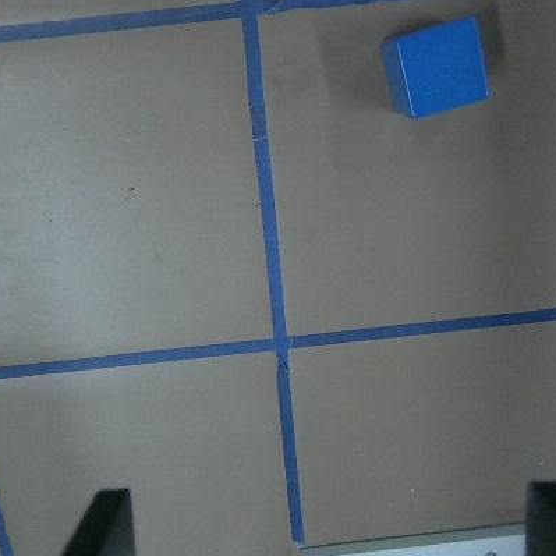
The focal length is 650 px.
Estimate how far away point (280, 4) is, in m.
0.423
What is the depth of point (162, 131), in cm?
44.4
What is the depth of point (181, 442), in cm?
51.7
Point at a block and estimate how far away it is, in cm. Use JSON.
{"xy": [434, 63], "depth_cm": 39.0}
